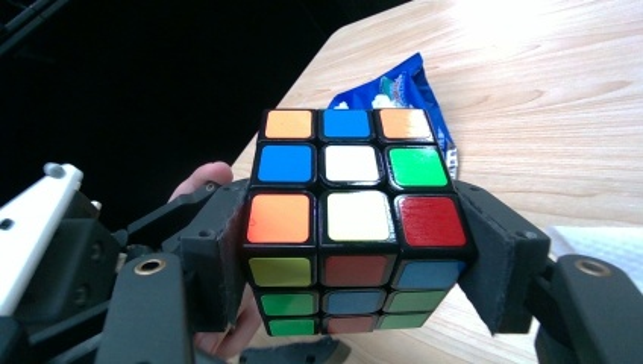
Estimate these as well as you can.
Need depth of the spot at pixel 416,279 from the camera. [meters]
About 0.087 m
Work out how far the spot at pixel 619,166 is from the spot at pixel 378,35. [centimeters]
About 40.4 cm
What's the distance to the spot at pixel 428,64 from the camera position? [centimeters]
About 38.6 cm
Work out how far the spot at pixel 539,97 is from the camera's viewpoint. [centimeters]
About 26.0 cm
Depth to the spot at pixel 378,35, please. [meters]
About 0.521 m
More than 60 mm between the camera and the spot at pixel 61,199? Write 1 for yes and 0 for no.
1
